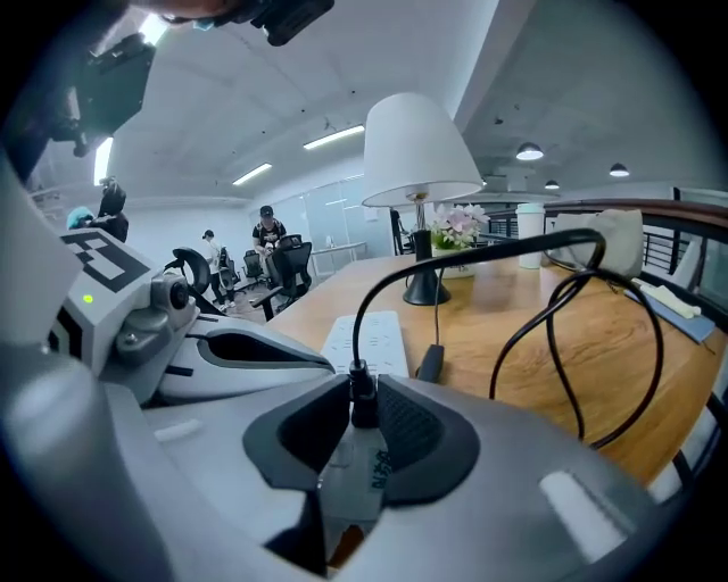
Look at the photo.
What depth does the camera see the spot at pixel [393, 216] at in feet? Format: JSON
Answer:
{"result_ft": 13.3}
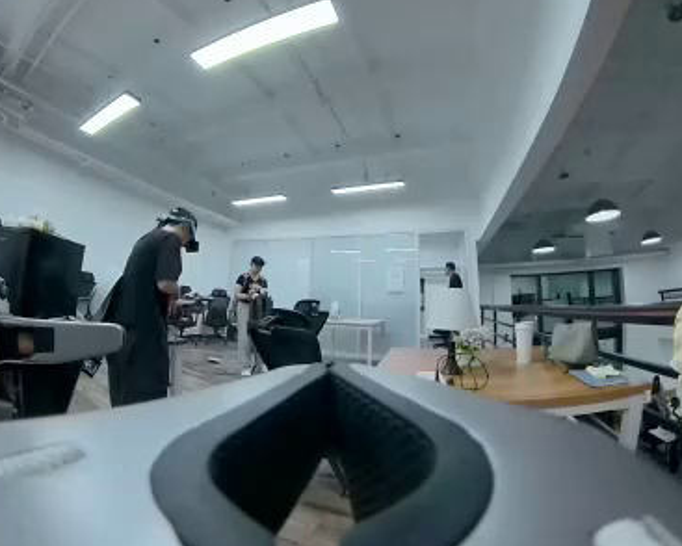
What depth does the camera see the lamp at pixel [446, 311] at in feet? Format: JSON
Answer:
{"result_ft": 3.7}
